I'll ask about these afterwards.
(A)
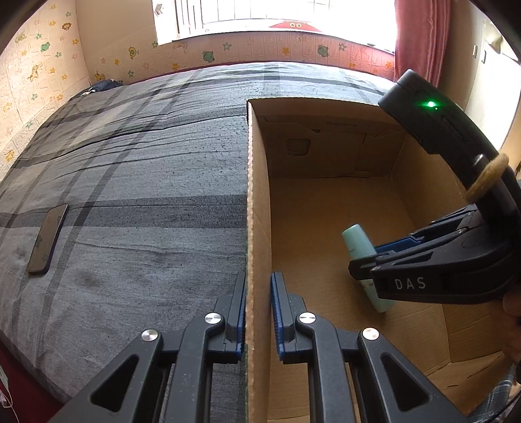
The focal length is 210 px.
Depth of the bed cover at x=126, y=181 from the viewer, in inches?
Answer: approximately 11.8 in
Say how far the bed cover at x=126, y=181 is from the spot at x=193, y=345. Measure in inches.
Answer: approximately 13.1 in
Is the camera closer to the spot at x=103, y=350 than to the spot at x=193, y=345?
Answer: no
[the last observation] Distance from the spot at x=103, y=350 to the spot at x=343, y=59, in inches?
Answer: approximately 61.3 in
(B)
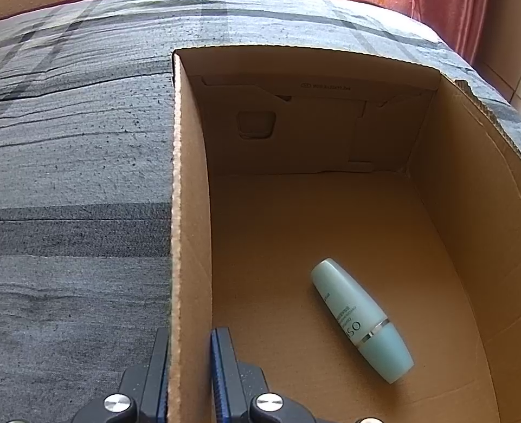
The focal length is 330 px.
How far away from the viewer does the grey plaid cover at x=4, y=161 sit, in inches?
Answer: approximately 10.9 in
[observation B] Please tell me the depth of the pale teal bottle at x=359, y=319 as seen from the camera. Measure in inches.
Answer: approximately 7.1 in
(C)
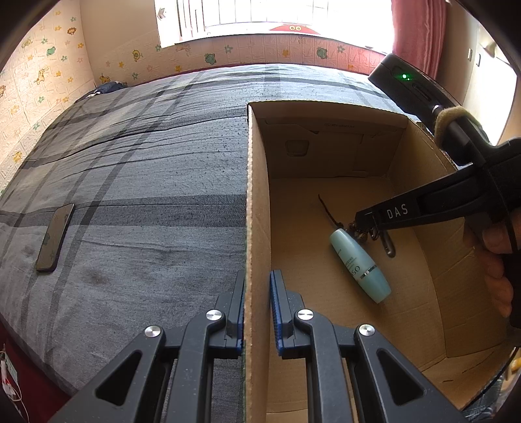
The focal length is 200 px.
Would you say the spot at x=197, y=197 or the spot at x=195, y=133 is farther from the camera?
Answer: the spot at x=195, y=133
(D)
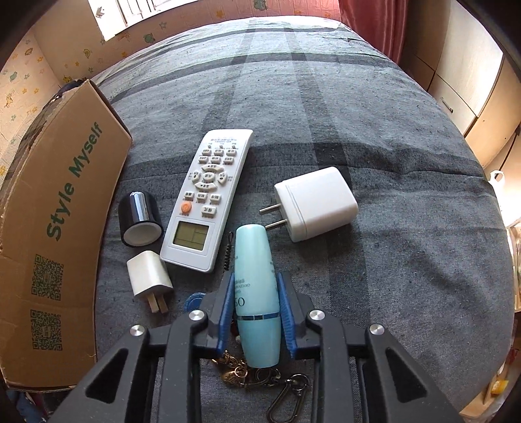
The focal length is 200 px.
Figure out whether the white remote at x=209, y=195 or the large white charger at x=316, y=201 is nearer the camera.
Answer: the large white charger
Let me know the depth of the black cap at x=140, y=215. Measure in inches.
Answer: approximately 5.3 in
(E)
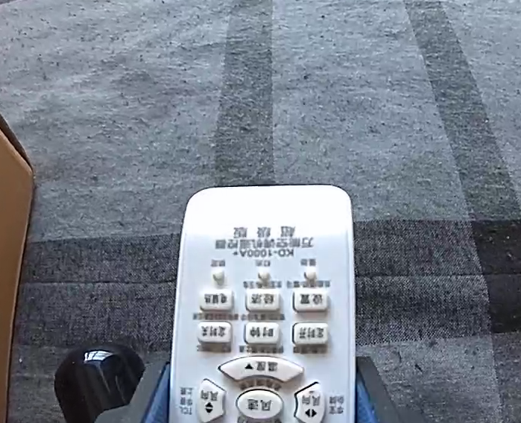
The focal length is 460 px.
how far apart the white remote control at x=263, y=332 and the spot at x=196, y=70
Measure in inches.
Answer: approximately 7.5 in
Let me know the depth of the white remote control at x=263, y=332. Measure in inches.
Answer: approximately 4.2 in
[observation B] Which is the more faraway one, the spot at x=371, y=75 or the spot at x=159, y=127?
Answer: the spot at x=159, y=127
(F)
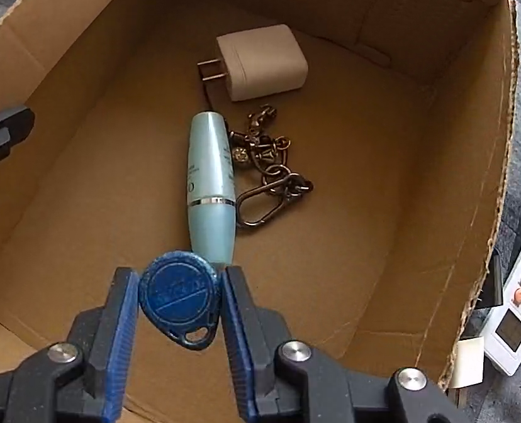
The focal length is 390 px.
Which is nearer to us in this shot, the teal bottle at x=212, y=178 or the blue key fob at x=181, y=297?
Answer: the blue key fob
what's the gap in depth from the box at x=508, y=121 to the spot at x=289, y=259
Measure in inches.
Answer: approximately 3.4 in
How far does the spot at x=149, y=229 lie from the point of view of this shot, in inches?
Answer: approximately 8.5 in
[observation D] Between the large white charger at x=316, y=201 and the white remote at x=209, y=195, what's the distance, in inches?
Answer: approximately 3.1 in
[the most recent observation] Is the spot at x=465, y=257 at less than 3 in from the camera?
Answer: no
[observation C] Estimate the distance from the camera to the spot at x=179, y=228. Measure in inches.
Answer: approximately 9.1 in
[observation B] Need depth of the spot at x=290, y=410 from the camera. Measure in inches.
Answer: approximately 2.9 in
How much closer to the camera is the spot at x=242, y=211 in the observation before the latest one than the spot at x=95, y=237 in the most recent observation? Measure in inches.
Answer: 3.5 in
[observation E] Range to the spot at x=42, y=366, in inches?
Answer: approximately 7.0 in
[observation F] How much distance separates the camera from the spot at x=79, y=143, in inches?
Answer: approximately 8.8 in
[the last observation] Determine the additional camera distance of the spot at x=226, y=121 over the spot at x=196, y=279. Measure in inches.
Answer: approximately 4.4 in
